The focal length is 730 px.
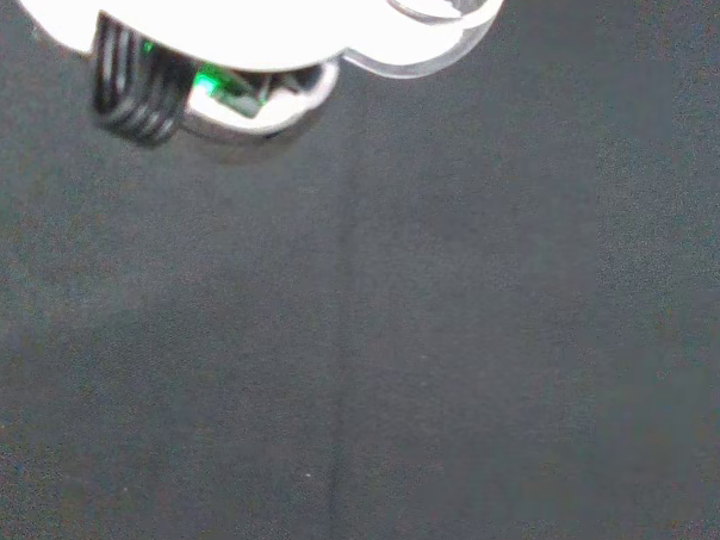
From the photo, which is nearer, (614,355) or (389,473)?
(389,473)

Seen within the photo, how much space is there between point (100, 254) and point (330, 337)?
0.268ft

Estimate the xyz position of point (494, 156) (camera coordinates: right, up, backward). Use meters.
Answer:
(0.058, 0.049, -0.313)

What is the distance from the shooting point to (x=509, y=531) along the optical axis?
0.24 m

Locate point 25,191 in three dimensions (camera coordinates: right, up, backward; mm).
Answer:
(-112, 27, -249)

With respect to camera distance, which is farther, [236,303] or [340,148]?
[340,148]

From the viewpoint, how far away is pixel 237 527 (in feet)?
0.71

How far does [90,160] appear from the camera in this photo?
261mm

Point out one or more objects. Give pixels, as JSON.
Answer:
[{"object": "weighing funnel", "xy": [428, 51]}]

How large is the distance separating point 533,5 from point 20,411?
29.9 centimetres

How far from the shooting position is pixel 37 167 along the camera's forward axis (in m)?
0.26

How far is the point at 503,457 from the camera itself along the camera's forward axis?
24.8cm

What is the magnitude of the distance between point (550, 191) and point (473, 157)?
36 mm

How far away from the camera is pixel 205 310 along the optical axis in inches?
9.65

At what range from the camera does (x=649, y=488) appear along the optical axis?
257 millimetres

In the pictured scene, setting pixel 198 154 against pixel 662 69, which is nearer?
pixel 198 154

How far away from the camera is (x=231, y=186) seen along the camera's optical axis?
0.27 m

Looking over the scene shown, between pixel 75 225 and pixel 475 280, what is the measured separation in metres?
0.14
